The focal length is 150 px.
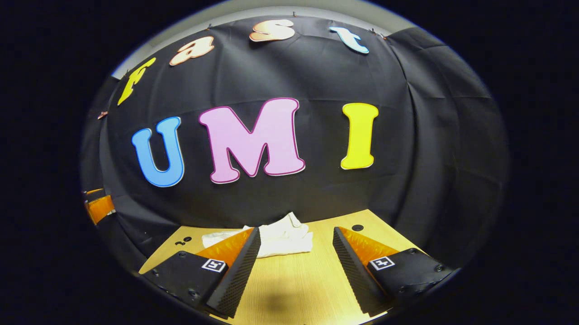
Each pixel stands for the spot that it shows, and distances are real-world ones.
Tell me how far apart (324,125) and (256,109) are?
0.260m

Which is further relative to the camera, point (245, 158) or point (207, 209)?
point (207, 209)

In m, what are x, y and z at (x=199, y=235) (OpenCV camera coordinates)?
(-0.480, 0.415, 0.573)

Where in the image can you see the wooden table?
(294,289)

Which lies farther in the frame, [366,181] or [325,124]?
[366,181]

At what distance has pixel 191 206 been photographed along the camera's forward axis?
560 mm

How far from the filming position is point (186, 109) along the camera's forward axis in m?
0.420

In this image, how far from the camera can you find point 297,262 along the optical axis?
1.383 ft

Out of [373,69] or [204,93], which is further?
[373,69]

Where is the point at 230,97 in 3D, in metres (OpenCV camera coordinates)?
(-0.218, -0.286, 0.443)

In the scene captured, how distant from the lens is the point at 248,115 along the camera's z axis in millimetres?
471

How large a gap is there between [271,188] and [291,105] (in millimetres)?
371

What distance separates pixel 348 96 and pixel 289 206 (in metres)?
0.593

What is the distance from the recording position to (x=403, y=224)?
584mm

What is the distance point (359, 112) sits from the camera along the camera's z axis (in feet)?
1.700

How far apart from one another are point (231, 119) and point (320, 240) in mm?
649

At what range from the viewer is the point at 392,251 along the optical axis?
69 mm

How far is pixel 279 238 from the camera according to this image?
1.836ft
